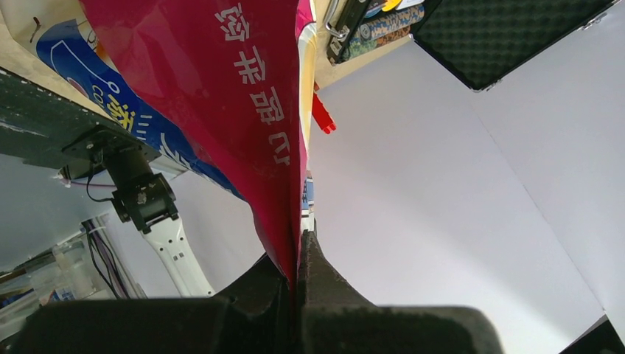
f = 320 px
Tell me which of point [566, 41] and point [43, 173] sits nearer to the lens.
point [43, 173]
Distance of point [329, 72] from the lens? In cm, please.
77.9
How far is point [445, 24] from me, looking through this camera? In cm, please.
65.7
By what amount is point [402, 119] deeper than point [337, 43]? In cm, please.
30.5
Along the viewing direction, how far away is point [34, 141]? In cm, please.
41.3
